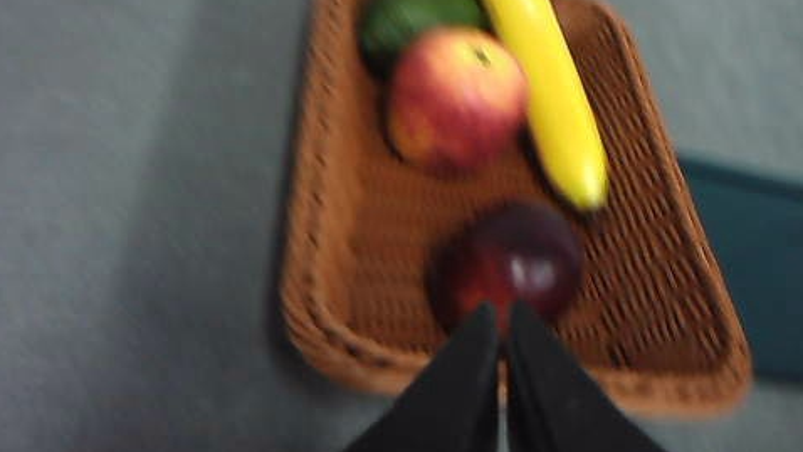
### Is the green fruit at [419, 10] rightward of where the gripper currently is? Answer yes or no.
No.

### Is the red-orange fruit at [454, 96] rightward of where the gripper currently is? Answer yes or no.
No.

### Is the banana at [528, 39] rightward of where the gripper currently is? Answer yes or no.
Yes.

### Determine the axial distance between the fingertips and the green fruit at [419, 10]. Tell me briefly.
Looks like 0.299 metres.

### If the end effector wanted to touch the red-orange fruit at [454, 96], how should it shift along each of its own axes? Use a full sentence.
Move 0.024 metres to the left, 0.035 metres down and 0.236 metres forward.

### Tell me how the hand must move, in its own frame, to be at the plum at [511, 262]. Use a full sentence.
Move the gripper 0.002 metres to the right, 0.084 metres down and 0.167 metres forward.

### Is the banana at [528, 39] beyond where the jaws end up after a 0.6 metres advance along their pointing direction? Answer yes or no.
No.

